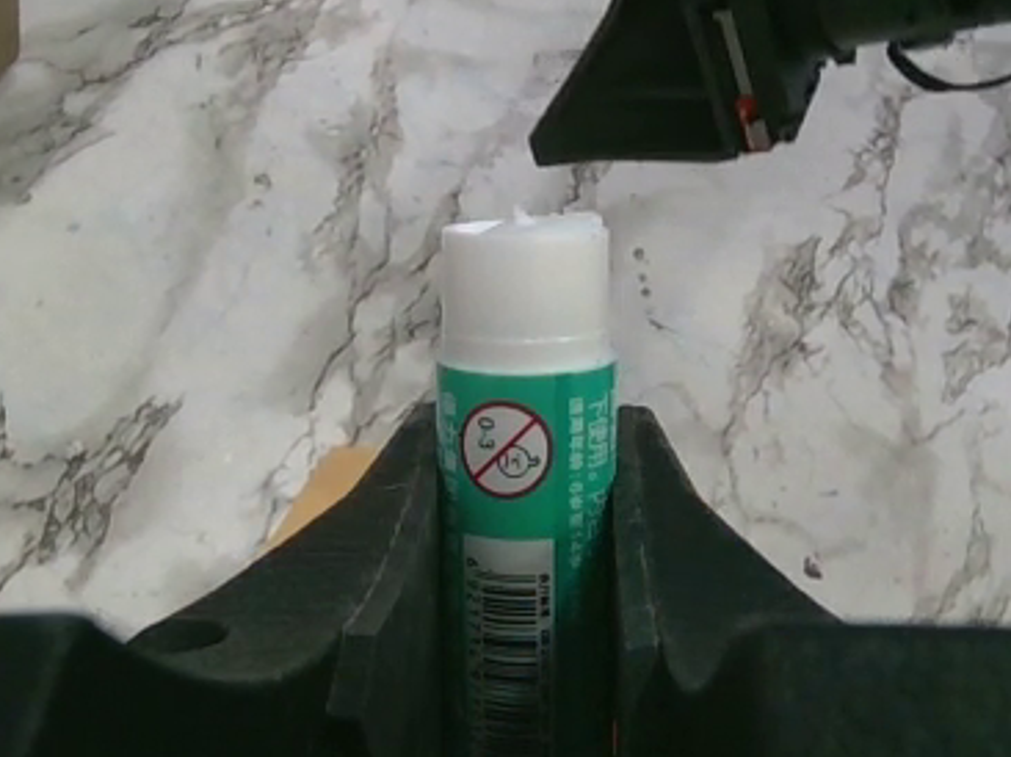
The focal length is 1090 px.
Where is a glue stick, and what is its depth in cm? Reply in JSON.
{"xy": [528, 366], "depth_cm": 10.8}
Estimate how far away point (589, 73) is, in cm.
36.9
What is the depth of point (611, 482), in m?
0.113
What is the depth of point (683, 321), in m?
0.486
